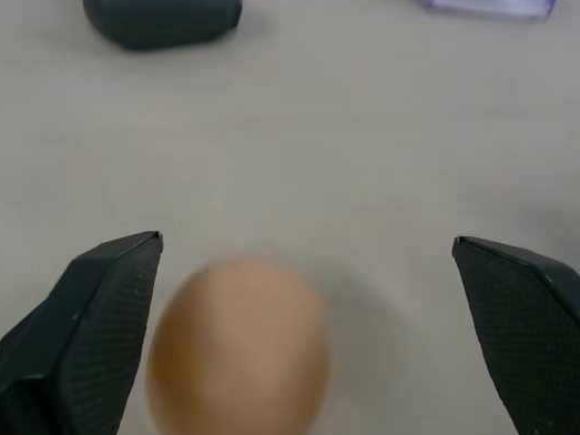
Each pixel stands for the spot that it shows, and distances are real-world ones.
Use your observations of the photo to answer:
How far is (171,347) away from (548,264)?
7.8cm

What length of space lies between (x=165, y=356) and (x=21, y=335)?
0.141 feet

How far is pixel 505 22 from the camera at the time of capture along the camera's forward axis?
0.372m

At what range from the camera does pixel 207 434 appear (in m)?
0.089

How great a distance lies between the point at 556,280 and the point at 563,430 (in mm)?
23

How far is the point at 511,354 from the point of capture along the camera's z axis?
0.078 metres

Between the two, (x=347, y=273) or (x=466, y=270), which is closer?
(x=466, y=270)

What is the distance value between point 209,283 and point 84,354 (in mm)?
46

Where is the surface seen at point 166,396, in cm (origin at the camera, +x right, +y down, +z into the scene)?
(-2.7, 3.9, 9.5)

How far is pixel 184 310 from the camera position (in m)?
0.103

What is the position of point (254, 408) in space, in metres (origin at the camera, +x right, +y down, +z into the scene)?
(-0.007, 0.040, 0.090)

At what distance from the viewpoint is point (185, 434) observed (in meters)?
0.091

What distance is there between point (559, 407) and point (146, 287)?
0.075 metres

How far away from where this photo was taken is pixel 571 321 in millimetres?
65

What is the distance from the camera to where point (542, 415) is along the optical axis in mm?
70

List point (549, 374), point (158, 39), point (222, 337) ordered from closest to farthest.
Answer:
point (549, 374) → point (222, 337) → point (158, 39)

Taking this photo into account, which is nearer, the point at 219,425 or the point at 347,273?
the point at 219,425

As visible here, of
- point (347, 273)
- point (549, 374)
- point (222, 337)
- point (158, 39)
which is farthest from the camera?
point (158, 39)

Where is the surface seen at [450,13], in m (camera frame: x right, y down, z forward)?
(0.137, -0.174, 0.375)

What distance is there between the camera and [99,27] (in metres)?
0.258

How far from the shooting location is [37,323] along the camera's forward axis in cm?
6.1
